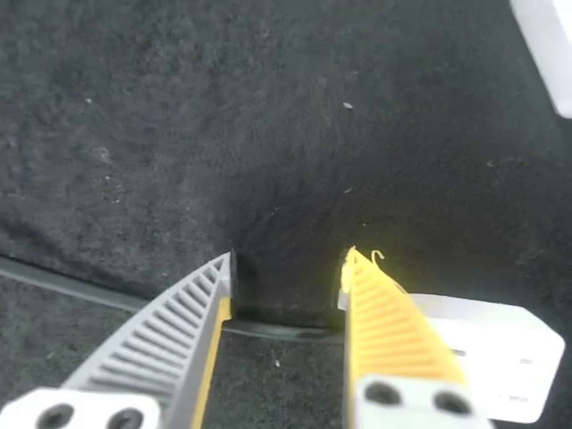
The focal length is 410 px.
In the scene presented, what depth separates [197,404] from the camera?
3.23 inches

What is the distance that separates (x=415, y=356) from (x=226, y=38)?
0.282 feet

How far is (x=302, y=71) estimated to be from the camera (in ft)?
0.350

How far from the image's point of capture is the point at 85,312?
12.1 cm

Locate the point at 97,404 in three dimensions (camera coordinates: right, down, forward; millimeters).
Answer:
(-29, 31, 66)

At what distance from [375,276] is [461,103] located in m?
0.053

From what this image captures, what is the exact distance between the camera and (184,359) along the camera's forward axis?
8.0cm

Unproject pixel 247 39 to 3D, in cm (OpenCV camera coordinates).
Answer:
(-0.7, -4.3, 10.4)

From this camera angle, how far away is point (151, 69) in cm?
10.4

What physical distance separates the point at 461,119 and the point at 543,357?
0.067 meters

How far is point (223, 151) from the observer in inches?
4.36

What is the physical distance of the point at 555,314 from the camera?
130 mm

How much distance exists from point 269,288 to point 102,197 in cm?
5.4

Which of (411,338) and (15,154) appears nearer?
(411,338)

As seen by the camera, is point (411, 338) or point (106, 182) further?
point (106, 182)

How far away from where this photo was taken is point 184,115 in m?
0.108
